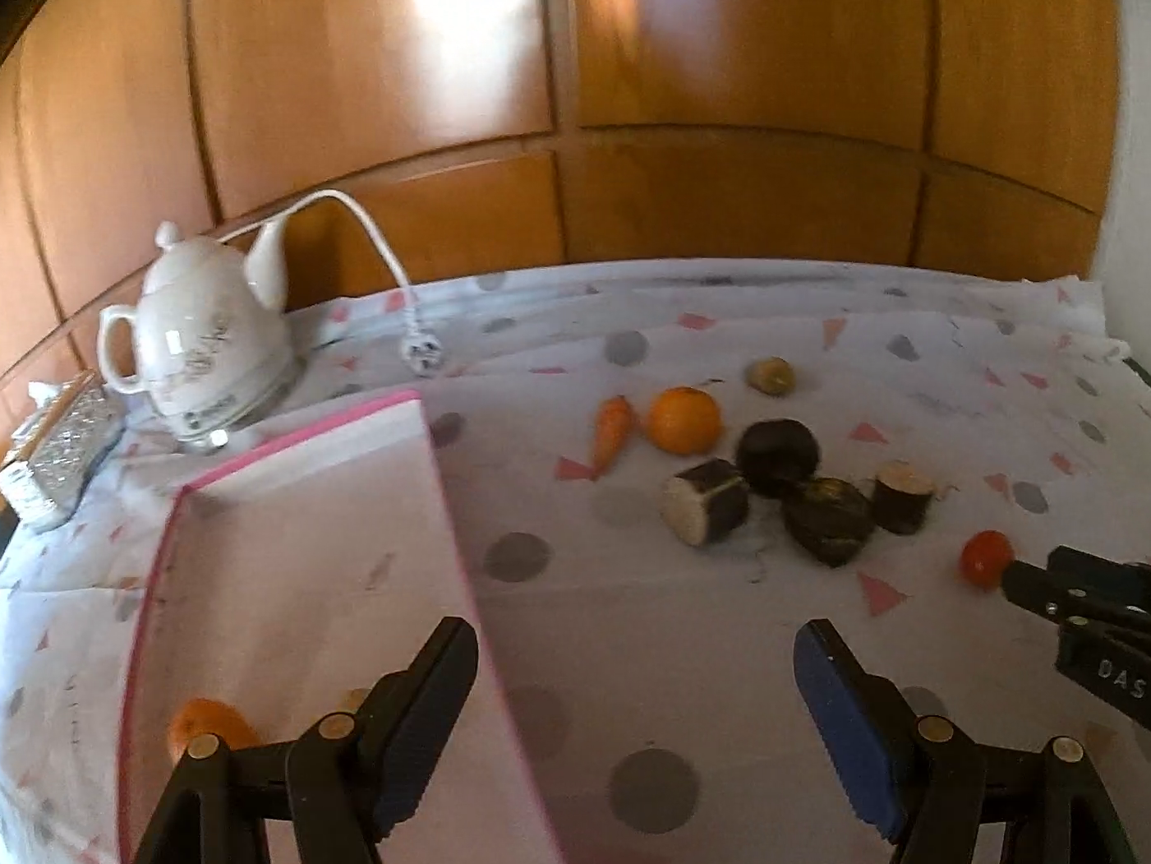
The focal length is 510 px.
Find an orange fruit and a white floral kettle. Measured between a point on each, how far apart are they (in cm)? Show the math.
Orange fruit: pixel (681, 419), depth ≈ 26.7 cm
White floral kettle: pixel (211, 341), depth ≈ 27.9 cm
Gap across the image ≈ 36.4 cm
Depth gap = 27.9 − 26.7 = 1.2 cm
Straight-line distance = √(gap across the image² + depth gap²) = √(36.4² + 1.2²) = 36.4 cm
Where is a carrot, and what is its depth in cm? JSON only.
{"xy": [613, 427], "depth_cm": 28.0}
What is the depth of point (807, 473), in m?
0.248
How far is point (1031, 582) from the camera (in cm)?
16.0
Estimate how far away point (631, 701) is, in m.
0.173
